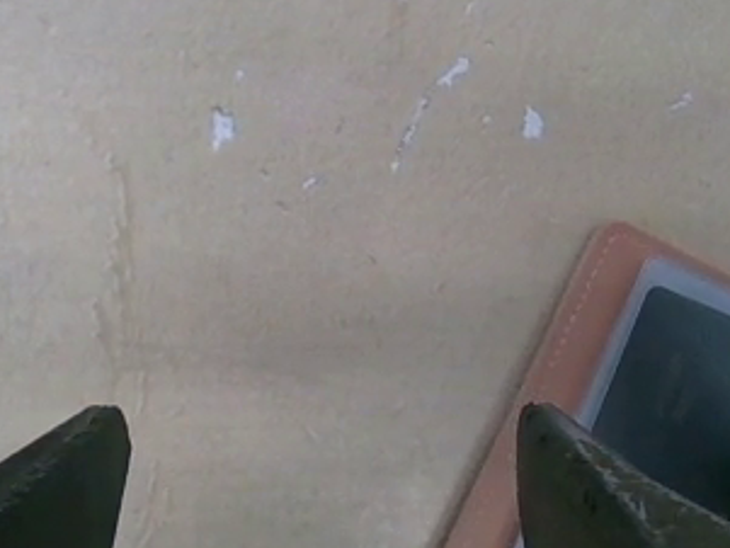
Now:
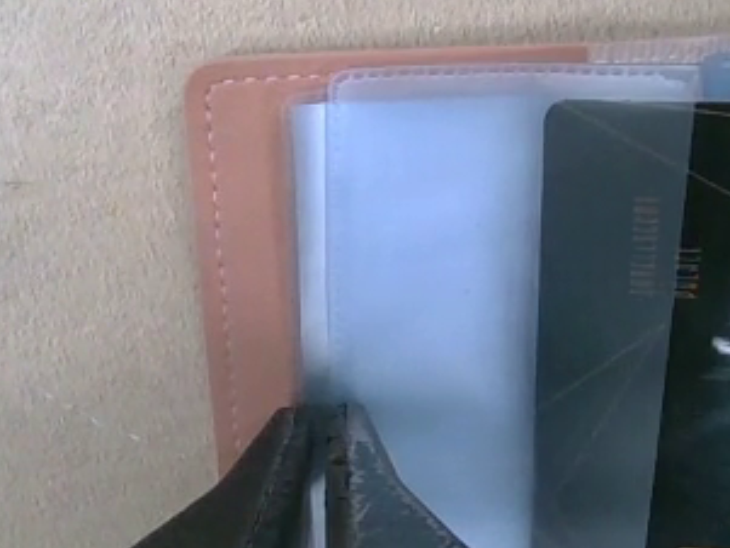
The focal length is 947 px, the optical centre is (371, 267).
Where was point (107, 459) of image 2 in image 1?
hidden
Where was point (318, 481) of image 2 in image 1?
on the gripper
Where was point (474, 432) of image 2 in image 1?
out of view
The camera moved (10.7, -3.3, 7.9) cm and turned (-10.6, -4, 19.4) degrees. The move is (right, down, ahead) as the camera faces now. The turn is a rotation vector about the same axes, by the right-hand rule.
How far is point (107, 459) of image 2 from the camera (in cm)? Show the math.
Same point in image 1: hidden, so can't triangulate
Depth by eye ~ 15.1 cm
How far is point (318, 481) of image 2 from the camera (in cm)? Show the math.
Same point in image 1: it moves with the camera, so can't triangulate
Depth by eye ~ 12.2 cm
